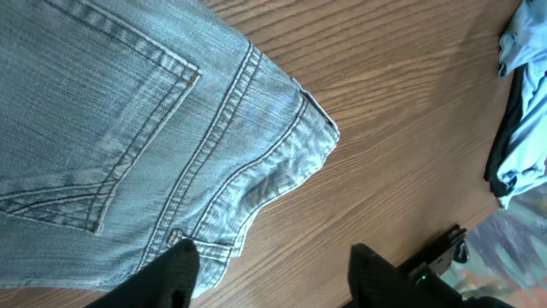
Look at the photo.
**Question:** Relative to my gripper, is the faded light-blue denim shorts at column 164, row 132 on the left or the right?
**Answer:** Left.

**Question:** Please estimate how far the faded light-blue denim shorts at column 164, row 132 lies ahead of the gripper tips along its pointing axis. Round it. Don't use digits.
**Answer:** Ten centimetres.

